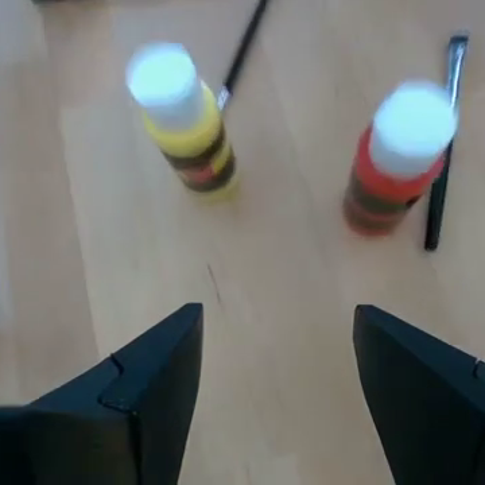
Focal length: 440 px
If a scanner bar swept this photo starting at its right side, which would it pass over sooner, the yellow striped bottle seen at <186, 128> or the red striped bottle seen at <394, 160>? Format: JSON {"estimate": "the red striped bottle"}
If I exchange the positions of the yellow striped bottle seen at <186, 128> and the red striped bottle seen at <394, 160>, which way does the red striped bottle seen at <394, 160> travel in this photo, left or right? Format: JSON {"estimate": "left"}
